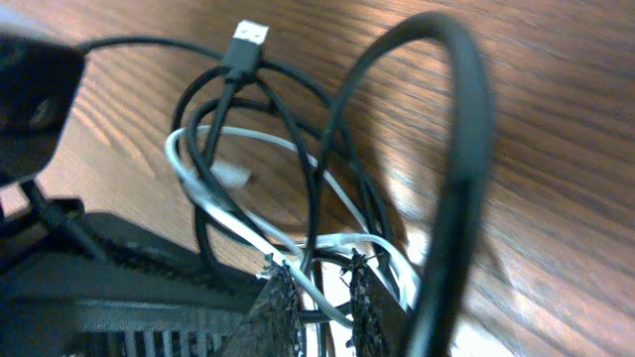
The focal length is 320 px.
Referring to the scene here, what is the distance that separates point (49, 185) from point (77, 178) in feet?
0.19

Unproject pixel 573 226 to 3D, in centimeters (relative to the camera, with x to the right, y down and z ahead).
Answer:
(9.1, 1.7, 11.2)

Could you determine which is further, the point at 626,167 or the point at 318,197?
the point at 318,197

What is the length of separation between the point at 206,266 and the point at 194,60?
13.9cm

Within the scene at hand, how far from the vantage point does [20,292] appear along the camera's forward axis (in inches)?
3.18

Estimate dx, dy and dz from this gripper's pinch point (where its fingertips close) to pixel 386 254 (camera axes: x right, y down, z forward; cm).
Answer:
(3.2, -0.1, 4.6)

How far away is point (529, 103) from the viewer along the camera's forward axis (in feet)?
0.38

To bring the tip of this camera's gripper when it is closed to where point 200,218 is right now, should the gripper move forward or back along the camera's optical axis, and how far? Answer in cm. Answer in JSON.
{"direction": "forward", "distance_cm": 3.0}

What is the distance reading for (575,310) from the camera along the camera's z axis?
11.3 centimetres

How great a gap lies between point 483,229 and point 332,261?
0.07m

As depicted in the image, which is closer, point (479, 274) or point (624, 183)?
point (624, 183)

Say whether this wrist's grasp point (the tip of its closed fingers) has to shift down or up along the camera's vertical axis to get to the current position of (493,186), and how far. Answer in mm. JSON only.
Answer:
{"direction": "up", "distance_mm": 31}

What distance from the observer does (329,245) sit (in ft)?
0.49

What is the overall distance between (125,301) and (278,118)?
111mm

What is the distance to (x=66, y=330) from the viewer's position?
0.08 meters

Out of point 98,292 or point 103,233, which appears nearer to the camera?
point 98,292

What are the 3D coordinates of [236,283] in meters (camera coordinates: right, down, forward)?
(-0.028, 0.039, 0.117)

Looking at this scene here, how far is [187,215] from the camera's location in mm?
213

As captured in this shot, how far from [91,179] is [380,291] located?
0.934ft

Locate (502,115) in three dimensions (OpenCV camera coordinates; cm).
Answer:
(7.1, -2.3, 12.1)

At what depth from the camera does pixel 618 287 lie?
0.353 ft

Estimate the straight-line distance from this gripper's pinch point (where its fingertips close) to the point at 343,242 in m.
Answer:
0.06

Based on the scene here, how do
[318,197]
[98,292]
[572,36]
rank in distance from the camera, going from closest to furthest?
[98,292]
[572,36]
[318,197]

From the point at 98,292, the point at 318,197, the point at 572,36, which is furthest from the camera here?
the point at 318,197

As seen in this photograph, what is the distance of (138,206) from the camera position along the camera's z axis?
0.24 metres

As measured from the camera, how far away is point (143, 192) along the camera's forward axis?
236 mm

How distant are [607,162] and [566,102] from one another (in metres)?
0.02
